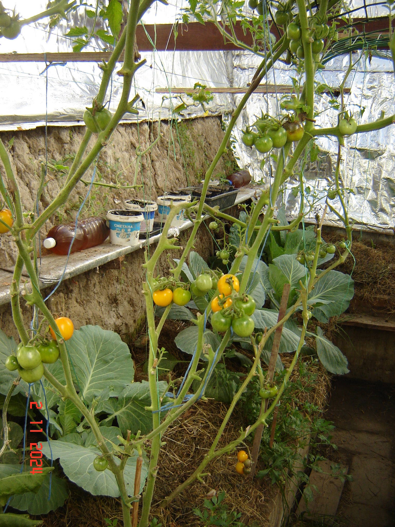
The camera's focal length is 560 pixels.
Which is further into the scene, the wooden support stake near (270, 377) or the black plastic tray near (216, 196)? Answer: The black plastic tray.
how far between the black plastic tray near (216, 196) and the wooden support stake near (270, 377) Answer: Approx. 4.9 ft.
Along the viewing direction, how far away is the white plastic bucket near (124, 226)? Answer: Approx. 8.7 ft.
